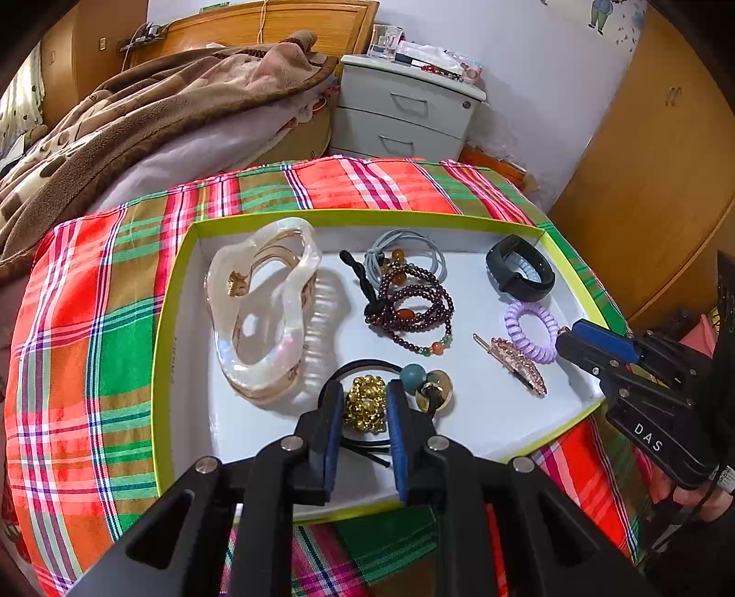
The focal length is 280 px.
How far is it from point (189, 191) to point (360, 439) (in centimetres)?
23.4

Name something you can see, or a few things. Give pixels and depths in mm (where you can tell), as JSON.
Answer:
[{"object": "white nightstand", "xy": [404, 115], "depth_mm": 637}, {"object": "dark beaded bracelet", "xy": [413, 312]}, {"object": "teal bead", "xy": [413, 377], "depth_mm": 129}, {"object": "black fitness band", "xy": [521, 271]}, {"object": "brown blanket", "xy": [161, 115], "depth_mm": 284}, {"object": "pink rhinestone clip", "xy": [516, 363], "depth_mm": 155}]

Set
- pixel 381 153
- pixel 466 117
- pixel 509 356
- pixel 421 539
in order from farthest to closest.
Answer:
pixel 381 153 → pixel 466 117 → pixel 509 356 → pixel 421 539

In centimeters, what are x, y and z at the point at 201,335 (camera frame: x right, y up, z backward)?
(-8.5, -1.0, -13.1)

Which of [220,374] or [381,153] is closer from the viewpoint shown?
[220,374]

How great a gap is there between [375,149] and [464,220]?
0.699m

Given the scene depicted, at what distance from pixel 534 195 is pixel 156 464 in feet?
4.932

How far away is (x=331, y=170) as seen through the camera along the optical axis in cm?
22.5

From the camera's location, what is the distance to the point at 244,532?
1.71 inches

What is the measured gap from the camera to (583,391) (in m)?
0.158

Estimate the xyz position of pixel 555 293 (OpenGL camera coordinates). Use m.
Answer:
(0.168, 0.020, -0.205)

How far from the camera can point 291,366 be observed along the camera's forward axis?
0.102 m

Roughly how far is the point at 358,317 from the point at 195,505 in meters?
0.124

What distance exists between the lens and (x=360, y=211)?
16.4 cm

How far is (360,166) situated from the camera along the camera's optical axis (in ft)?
0.791

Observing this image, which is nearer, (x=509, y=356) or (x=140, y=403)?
(x=140, y=403)

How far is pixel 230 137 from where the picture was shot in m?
0.373

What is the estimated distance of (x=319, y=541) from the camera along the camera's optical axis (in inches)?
3.65
